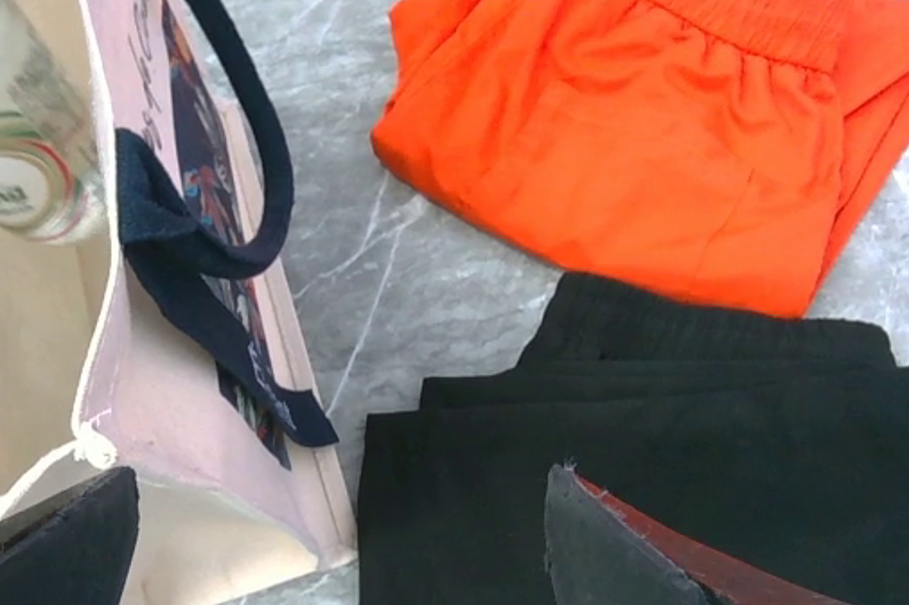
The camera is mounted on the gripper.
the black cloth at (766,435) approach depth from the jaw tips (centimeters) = 13
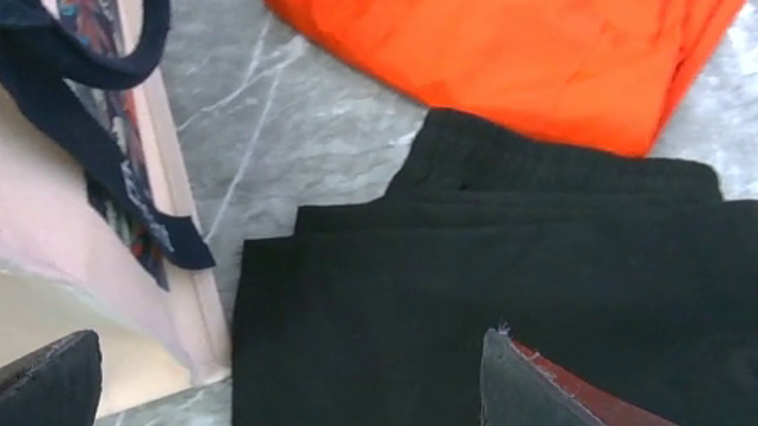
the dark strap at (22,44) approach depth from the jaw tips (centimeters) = 9
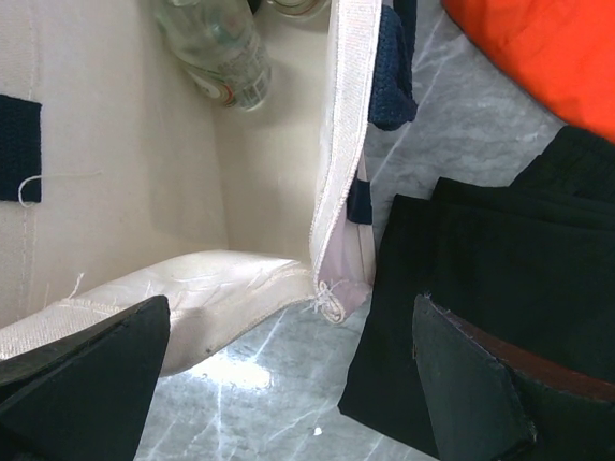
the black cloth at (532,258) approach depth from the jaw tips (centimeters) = 12
